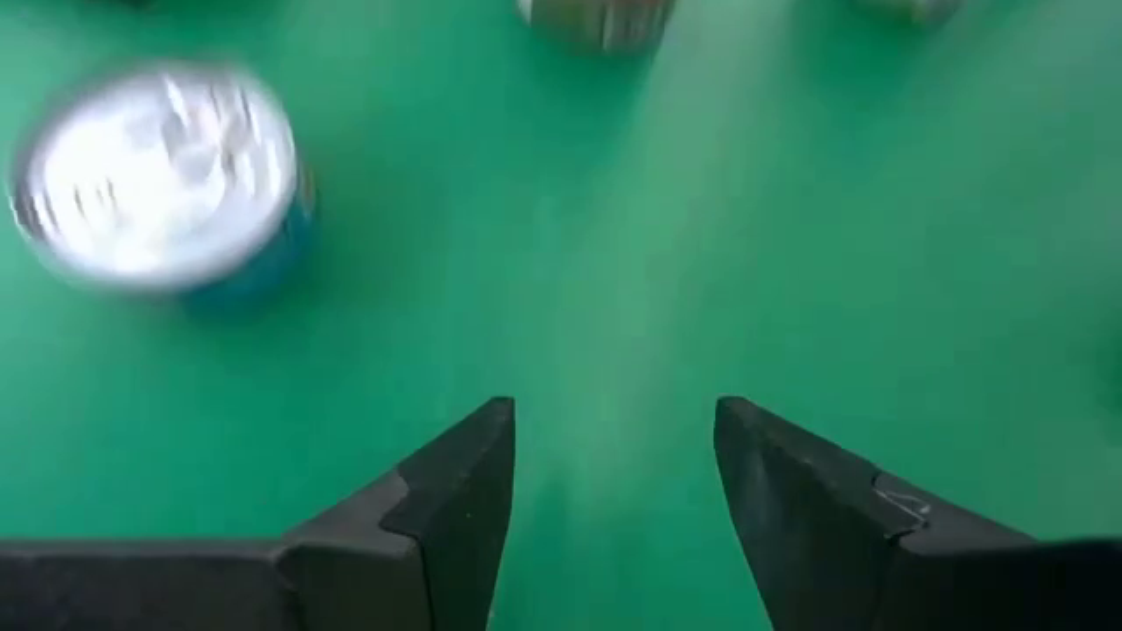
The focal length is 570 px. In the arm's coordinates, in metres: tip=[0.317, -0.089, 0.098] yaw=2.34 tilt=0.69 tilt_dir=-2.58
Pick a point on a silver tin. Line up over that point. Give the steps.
Silver tin: at (158, 176)
Spot straight below the gripper: (547, 461)
Error right in the picture ≈ -0.134 m
Error up in the picture ≈ 0.086 m
Picture right, in the arm's axes = (cos(yaw), sin(yaw)) = (cos(2.34), sin(2.34)) = (-0.696, 0.718)
Picture up, in the arm's axes = (-sin(yaw), cos(yaw)) = (-0.718, -0.696)
Move = error right · picture right + error up · picture up = -0.134 · (-0.696, 0.718) + 0.086 · (-0.718, -0.696) = (0.032, -0.156) m
New position = tip + move = (0.317, -0.089) + (0.032, -0.156) = (0.349, -0.245) m
Length of the move = √(0.032² + (-0.156)²) = 0.159 m
Lined up to begin with (within 0.02 m)? 0.159 ≥ 0.02, so no
